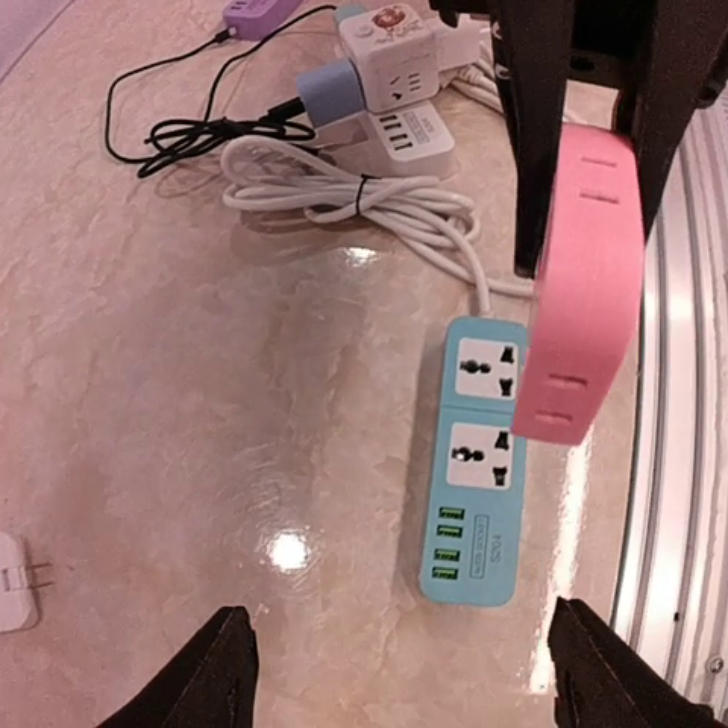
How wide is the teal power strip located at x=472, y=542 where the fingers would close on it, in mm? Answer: It measures about 47 mm.
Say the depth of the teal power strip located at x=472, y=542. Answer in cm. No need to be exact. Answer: I'd estimate 26 cm.
